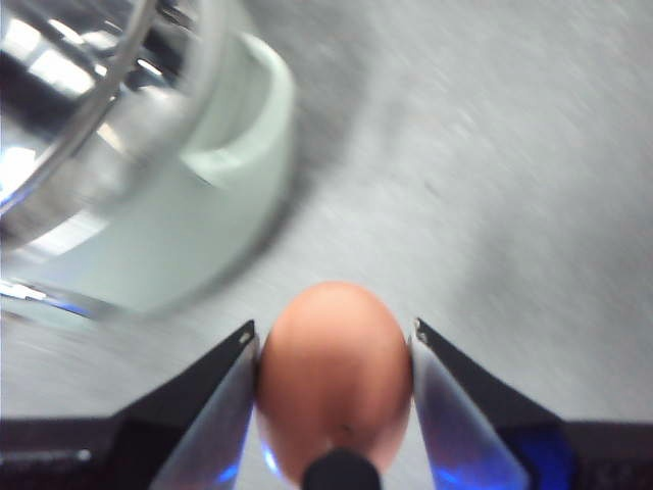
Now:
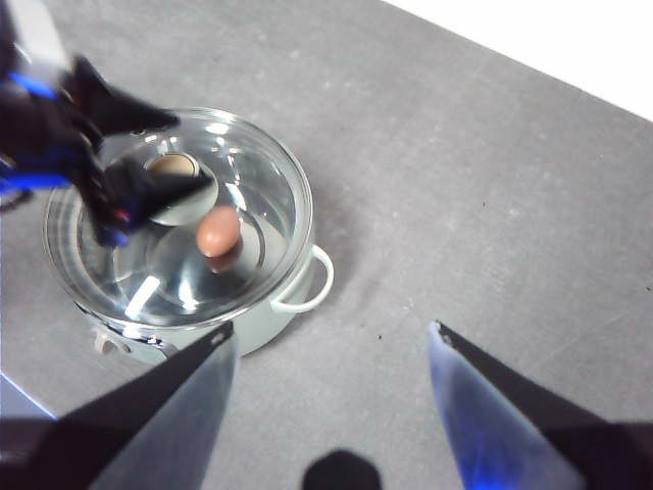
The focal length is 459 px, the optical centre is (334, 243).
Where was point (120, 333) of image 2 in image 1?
out of view
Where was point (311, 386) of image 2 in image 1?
hidden
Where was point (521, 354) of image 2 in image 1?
out of view
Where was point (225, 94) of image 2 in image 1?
out of view
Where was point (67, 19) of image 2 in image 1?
out of view
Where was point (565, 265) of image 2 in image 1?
out of view
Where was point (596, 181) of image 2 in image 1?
out of view
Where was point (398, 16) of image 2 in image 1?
out of view
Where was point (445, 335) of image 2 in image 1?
on the gripper
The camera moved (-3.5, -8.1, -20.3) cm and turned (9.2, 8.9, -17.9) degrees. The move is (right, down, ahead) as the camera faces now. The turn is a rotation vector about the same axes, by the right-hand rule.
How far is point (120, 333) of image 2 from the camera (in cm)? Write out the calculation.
Same point in image 1: out of view, so can't triangulate
Estimated depth ≈ 39.4 cm
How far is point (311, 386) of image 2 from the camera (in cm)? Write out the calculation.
Same point in image 1: hidden, so can't triangulate
Estimated depth ≈ 49.6 cm
